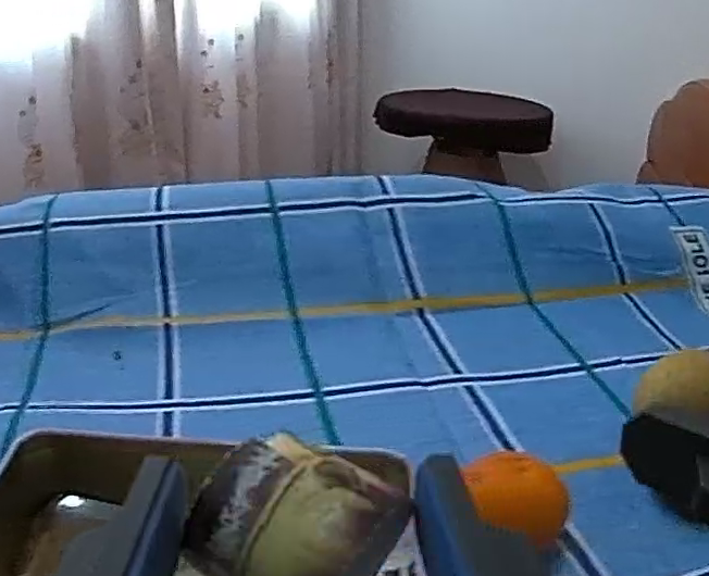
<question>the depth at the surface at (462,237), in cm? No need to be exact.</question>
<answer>about 45 cm</answer>
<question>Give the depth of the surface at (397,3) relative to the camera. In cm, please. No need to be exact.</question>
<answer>about 247 cm</answer>
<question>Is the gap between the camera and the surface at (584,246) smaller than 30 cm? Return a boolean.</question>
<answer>false</answer>
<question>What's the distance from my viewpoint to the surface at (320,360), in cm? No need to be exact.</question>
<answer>about 37 cm</answer>
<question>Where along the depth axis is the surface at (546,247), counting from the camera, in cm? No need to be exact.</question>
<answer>about 45 cm</answer>
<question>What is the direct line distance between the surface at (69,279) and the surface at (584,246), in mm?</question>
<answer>about 351 mm</answer>
